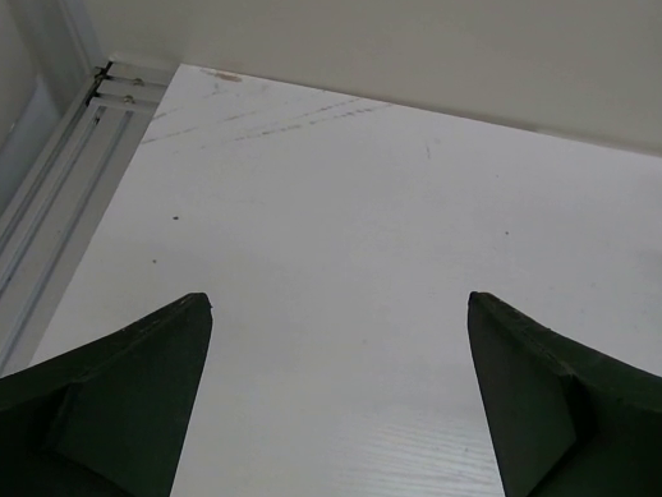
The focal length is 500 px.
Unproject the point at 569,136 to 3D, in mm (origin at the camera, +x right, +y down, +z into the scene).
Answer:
(284, -134, 580)

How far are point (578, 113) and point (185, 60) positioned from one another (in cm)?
44.8

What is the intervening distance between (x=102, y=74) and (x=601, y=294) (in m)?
0.586

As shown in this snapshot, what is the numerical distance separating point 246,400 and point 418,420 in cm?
13.4

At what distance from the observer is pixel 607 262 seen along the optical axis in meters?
0.487

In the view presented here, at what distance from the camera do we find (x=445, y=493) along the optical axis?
0.359m

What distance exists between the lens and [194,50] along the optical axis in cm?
55.5

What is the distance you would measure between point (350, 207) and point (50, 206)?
28.4cm

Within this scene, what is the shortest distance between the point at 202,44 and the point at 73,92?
21.9 centimetres

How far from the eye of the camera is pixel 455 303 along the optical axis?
0.445 metres

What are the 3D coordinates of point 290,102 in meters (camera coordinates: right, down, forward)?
(-0.044, -0.162, 0.559)

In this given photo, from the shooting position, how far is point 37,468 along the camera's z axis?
0.071m

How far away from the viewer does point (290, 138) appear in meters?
0.530

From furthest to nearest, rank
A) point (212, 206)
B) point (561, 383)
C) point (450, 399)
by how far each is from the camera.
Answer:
point (212, 206) > point (450, 399) > point (561, 383)

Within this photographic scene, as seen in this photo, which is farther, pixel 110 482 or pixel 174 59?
pixel 174 59

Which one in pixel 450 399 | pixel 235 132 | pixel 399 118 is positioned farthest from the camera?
pixel 399 118

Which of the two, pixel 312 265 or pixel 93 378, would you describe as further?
pixel 312 265

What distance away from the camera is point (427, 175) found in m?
0.524

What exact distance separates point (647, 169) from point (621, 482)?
0.617 m

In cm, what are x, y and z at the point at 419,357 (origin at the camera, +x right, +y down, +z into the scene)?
(7.4, 9.1, 41.4)

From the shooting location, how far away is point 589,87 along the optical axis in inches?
20.56

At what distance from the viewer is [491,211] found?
1.663 ft

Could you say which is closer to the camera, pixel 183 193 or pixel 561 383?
pixel 561 383
